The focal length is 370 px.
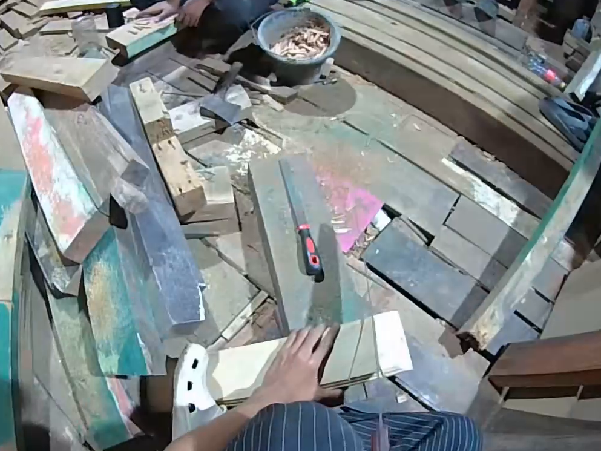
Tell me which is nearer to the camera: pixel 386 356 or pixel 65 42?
pixel 386 356

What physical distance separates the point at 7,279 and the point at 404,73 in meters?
1.20

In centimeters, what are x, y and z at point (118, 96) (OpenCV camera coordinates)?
(-50.9, -36.7, 91.6)

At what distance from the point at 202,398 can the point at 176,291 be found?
0.591ft

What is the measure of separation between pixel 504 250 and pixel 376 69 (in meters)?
0.69

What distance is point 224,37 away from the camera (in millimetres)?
1189

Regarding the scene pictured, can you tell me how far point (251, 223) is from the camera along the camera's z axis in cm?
84.9

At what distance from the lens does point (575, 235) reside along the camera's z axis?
917 millimetres

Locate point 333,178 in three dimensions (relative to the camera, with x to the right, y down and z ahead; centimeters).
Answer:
(8.4, -12.0, 94.9)

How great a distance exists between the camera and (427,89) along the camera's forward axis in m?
1.10

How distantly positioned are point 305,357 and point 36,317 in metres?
0.60

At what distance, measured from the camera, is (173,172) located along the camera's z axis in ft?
2.45

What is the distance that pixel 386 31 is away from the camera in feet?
3.83

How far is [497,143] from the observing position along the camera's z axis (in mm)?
1071

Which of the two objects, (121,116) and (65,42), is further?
(65,42)

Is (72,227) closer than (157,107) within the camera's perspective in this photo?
Yes

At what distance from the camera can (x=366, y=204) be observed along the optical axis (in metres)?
0.92

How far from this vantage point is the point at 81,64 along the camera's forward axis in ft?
2.29

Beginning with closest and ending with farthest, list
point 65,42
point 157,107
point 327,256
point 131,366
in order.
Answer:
point 131,366 < point 327,256 < point 157,107 < point 65,42

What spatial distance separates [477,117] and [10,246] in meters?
1.33

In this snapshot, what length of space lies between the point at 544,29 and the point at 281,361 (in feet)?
6.70

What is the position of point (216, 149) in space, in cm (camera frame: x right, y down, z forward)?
(-22.4, -20.3, 97.0)

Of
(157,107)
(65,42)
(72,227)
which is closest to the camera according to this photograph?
(72,227)
